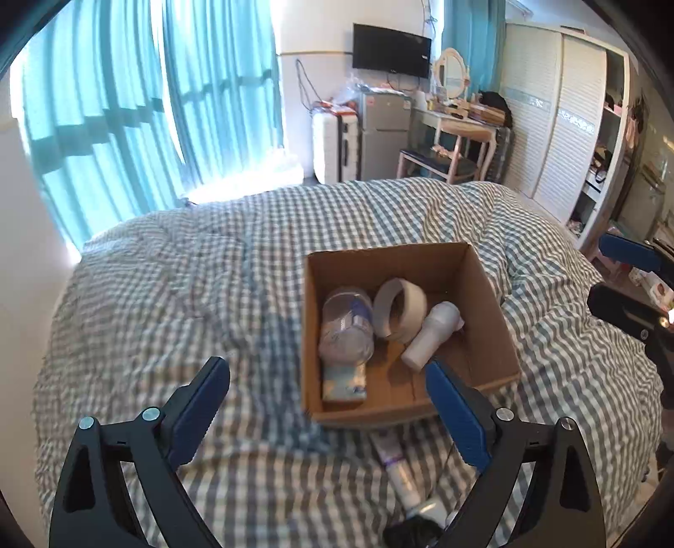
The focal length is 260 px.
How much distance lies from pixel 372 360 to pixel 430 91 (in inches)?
95.14

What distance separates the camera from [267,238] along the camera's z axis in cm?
46.3

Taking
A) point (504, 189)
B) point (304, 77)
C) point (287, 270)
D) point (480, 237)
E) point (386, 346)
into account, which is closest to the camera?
point (386, 346)

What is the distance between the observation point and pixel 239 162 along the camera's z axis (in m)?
2.02

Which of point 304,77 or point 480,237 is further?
point 304,77

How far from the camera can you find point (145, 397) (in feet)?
0.72

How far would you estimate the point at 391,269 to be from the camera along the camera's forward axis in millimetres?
329

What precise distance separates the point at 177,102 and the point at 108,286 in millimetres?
1980

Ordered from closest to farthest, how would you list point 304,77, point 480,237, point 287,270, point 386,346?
point 386,346
point 287,270
point 480,237
point 304,77

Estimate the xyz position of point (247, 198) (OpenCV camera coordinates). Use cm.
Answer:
(-19.1, -21.4, 57.3)

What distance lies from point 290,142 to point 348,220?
1.85 meters

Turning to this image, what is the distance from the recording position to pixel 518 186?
1979mm

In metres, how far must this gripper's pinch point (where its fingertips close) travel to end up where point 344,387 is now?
0.18

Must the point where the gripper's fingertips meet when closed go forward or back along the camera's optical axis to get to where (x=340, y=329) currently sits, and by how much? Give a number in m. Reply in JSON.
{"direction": "forward", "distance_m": 0.143}

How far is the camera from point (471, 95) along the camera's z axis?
1.71m

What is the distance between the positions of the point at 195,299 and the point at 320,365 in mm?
228

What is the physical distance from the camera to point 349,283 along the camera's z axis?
341 mm

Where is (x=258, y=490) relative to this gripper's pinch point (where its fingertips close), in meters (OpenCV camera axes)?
(-0.062, 0.149, 0.046)

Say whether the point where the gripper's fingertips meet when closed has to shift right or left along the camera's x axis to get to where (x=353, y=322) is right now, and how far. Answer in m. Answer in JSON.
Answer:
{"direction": "right", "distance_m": 0.029}

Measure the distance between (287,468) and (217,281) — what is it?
0.31 metres

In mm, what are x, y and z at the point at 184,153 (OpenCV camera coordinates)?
(-1184, -1122, 1700)

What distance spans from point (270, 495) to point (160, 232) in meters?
0.58

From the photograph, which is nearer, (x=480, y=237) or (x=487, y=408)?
(x=487, y=408)

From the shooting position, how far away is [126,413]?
20.6 centimetres

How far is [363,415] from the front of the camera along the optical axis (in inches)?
7.65

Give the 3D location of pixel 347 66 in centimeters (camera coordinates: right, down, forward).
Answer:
(16.3, -177.6, 150.2)

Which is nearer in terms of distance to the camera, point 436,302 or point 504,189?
point 436,302
